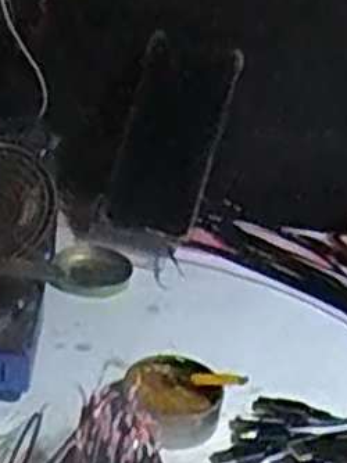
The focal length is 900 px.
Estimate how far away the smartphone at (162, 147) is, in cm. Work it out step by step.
Opposite edges: (202, 48), (147, 231)
Actual size across the line of sight ≈ 16.4 cm
Size in the image = √((202 - 147)² + (231 - 48)²) = 191 px
Distance = focal length · actual size / size in the image = 900 · 16.4 / 191 = 77.3 cm
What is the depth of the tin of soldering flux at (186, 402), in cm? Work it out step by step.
Opposite edges: (125, 376), (247, 377)
Actual size across the line of sight ≈ 8.1 cm
Size in the image = √((247 - 125)² + (377 - 376)²) = 122 px
Distance = focal length · actual size / size in the image = 900 · 8.1 / 122 = 59.8 cm
